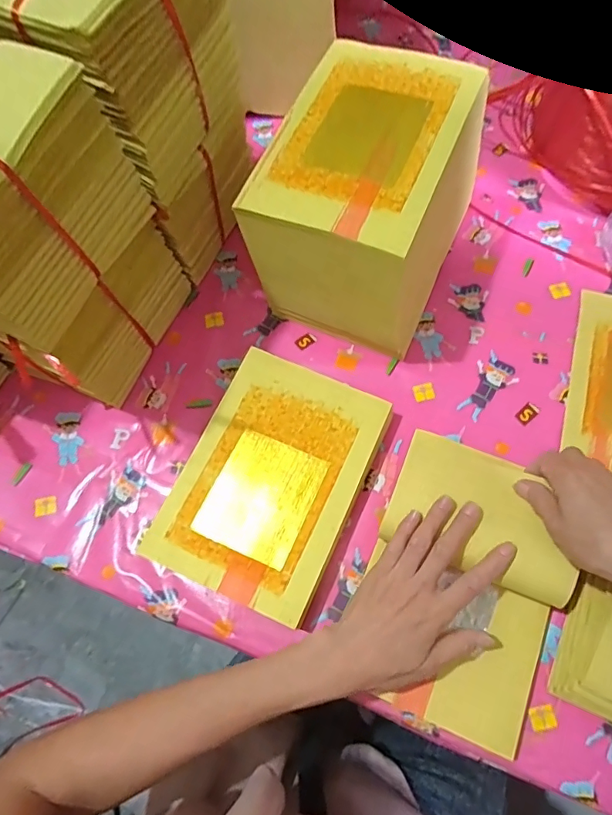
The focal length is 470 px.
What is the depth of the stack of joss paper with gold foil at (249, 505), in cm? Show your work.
Opposite edges: (319, 374), (215, 592)
Real size ≈ 23.6 cm
Size in pixels = √((319 - 215)² + (592 - 374)²) = 242 px
Depth = focal length × real size / size in pixels = 470 × 23.6 / 242 = 45.8 cm
